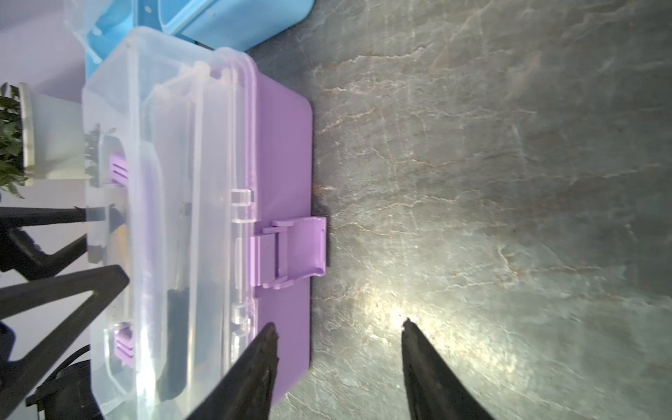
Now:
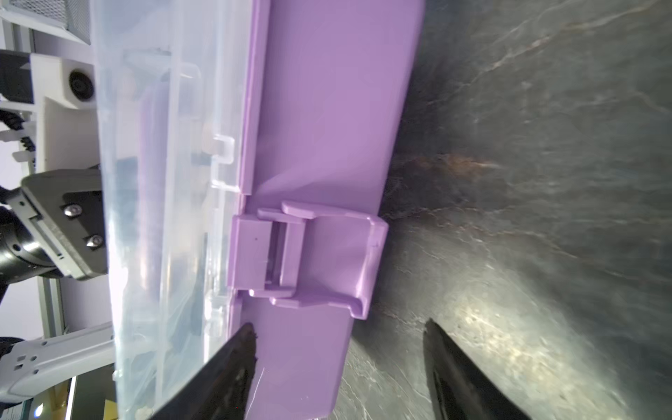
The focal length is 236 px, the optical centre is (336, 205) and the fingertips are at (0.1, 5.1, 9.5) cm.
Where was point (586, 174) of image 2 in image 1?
[365, 188]
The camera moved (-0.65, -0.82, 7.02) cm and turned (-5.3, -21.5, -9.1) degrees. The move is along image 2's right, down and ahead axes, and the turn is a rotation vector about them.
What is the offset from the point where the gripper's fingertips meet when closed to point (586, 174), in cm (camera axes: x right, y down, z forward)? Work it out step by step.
Same point in image 1: (365, 188)
Lens distortion: small
Corrected for the turn = (365, 188) rotated by (5.3, 21.5, 9.1) degrees = (470, 175)
Shift in x = 470 − 586 = -116 px
Pixels from centre = 470 − 336 = 134 px
Depth = (focal length × move right − pixels from centre × move ahead) ÷ shift = (236 × (-0.65) − 134 × 7.02) ÷ (-116) = (-153.4 − 940.68) ÷ (-116) = -1094.08 ÷ (-116) = 9.4 cm
Right of the camera = (x − centre x) × depth ÷ focal length = (586 − 336) × 9.4 ÷ 236 = 10.0 cm
Down from the camera = (y − centre y) × depth ÷ focal length = (174 − 205) × 9.4 ÷ 236 = -1.2 cm
Offset = (right, down, depth) − fingertips = (10.0, -1.2, 9.4) − (0.1, 5.1, 9.5) = (9.9, -6.3, -0.1) cm
Between the fingers? no
